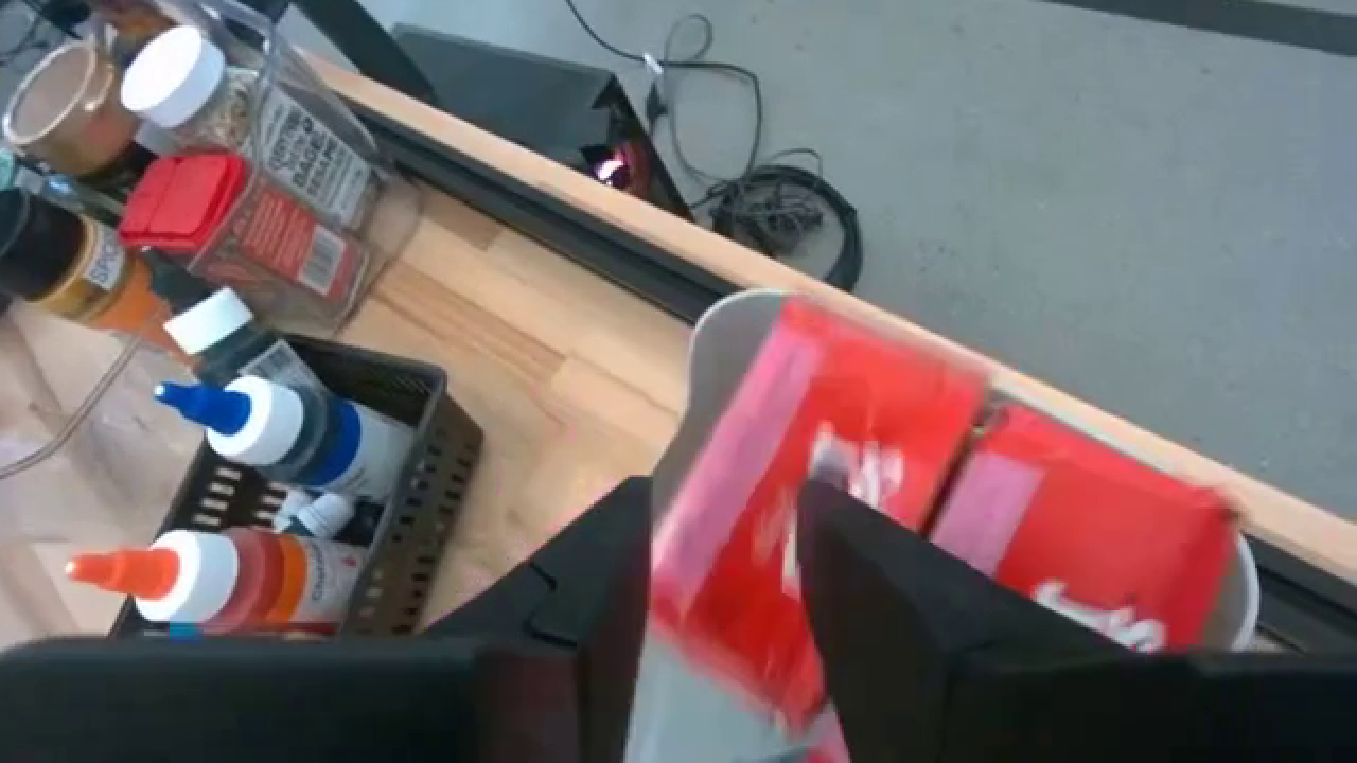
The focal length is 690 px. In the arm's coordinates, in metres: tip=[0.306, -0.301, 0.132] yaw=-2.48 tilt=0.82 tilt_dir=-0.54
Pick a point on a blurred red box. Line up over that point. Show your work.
Blurred red box: at (747, 513)
Where the gripper would land: (762, 518)
Error right in the image ≈ -0.003 m
Error up in the image ≈ 0.001 m
Image right, in the arm's axes = (cos(yaw), sin(yaw)) = (cos(-2.48), sin(-2.48)) = (-0.789, -0.614)
Image up, in the arm's axes = (-sin(yaw), cos(yaw)) = (0.614, -0.789)
Move = error right · image right + error up · image up = -0.003 · (-0.789, -0.614) + 0.001 · (0.614, -0.789) = (0.003, 0.001) m
Goal = tip + move = (0.306, -0.301) + (0.003, 0.001) = (0.309, -0.300) m
Distance to move = √(0.003² + 0.001²) = 0.003 m
Lined up already (within 0.02 m)? 0.003 < 0.02, so yes
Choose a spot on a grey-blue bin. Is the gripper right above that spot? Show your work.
Grey-blue bin: at (730, 348)
Where the gripper would land: (762, 518)
Error right in the image ≈ -0.020 m
Error up in the image ≈ 0.060 m
Image right, in the arm's axes = (cos(yaw), sin(yaw)) = (cos(-2.48), sin(-2.48)) = (-0.789, -0.614)
Image up, in the arm's axes = (-sin(yaw), cos(yaw)) = (0.614, -0.789)
Move = error right · image right + error up · image up = -0.020 · (-0.789, -0.614) + 0.060 · (0.614, -0.789) = (0.053, -0.035) m
Goal = tip + move = (0.306, -0.301) + (0.053, -0.035) = (0.359, -0.336) m
Distance to move = √(0.053² + (-0.035)²) = 0.064 m
Lined up (within 0.02 m)? 0.064 ≥ 0.02, so no
